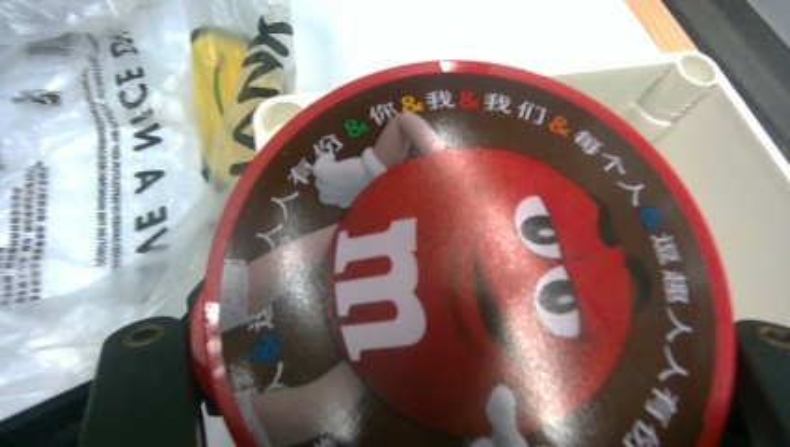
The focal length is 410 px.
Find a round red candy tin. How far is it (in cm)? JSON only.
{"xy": [464, 295], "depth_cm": 4.4}
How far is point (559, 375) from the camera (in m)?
0.042
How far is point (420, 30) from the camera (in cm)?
27.3
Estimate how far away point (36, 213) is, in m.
0.193
